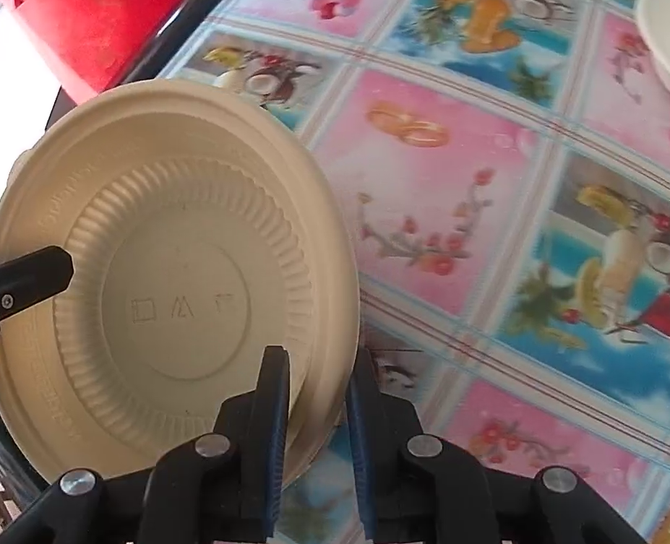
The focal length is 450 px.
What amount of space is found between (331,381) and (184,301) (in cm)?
7.9

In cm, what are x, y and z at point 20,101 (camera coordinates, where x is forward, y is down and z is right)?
(145.6, -71.5, -134.6)

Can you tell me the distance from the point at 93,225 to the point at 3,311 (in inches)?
2.09

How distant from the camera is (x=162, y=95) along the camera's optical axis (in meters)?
0.130

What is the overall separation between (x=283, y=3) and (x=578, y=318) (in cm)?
31.4

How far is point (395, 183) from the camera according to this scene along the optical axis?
25.4 cm

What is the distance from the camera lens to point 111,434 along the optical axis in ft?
0.499

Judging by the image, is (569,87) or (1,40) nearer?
(569,87)

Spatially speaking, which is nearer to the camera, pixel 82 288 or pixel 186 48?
pixel 82 288

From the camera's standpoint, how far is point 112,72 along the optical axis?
0.567 meters

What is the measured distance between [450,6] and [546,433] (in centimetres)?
29.5

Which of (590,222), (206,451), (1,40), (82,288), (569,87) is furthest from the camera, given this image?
(1,40)

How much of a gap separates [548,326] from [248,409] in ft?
0.599

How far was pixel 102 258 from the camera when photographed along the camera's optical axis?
16.5 centimetres

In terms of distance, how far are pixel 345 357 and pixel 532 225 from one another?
171mm

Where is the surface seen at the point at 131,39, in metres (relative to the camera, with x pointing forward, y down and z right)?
(0.552, -0.347, -0.304)

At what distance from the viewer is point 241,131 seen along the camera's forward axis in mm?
126

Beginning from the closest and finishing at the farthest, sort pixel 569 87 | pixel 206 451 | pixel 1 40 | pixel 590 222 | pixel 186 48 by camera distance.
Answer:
pixel 206 451
pixel 590 222
pixel 569 87
pixel 186 48
pixel 1 40

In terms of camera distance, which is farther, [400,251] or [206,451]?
[400,251]

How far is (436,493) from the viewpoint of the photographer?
67 mm

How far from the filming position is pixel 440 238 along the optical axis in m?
0.241

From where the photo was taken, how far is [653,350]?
201mm

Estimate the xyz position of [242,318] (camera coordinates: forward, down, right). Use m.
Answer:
(0.156, 0.017, -0.033)
